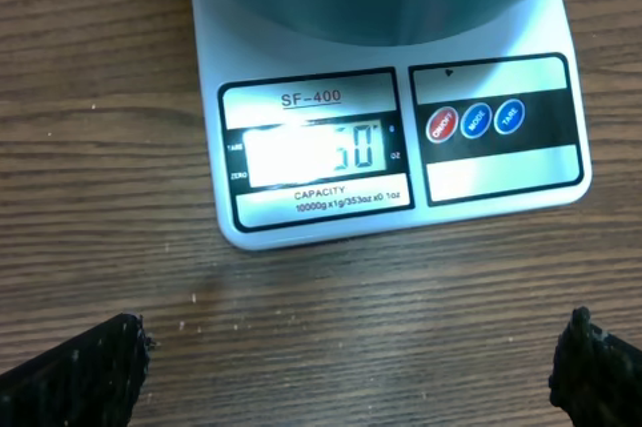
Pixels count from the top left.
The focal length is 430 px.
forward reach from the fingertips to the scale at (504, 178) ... 3.4 inches.
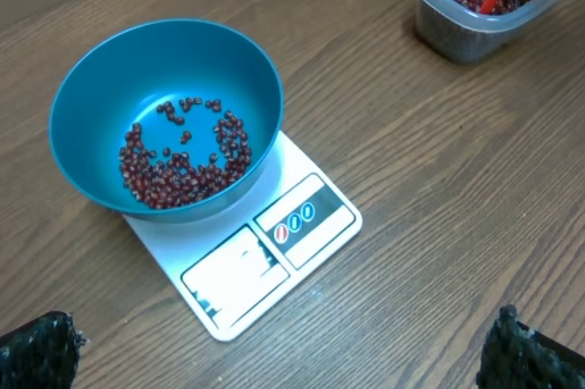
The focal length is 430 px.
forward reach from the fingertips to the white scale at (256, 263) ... 8.1 inches.
